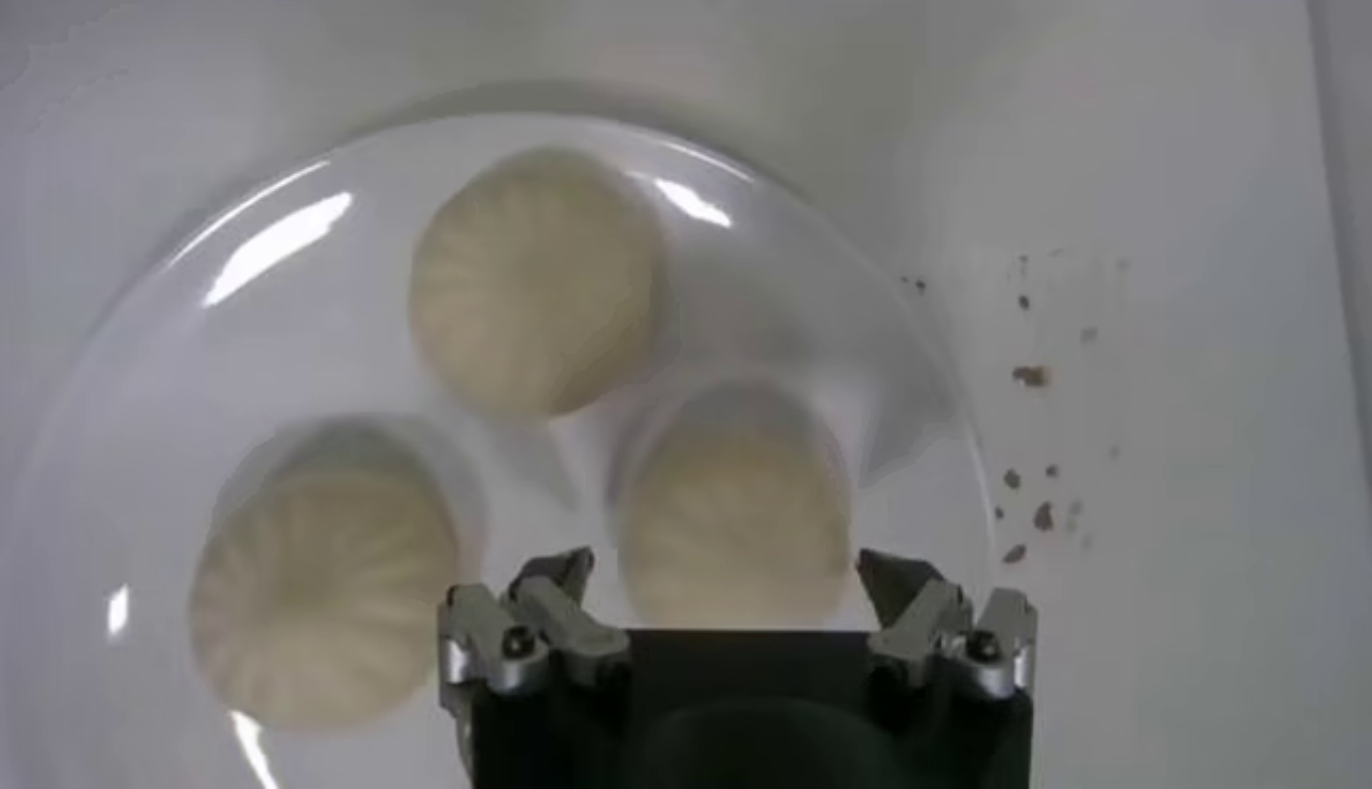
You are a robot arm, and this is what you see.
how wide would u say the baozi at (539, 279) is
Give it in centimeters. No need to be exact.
Just about 9 cm.

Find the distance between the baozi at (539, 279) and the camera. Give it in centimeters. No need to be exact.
Depth: 22 cm.

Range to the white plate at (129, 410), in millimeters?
214 mm or so.

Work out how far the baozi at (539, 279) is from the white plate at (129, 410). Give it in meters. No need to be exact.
That's roughly 0.13 m.

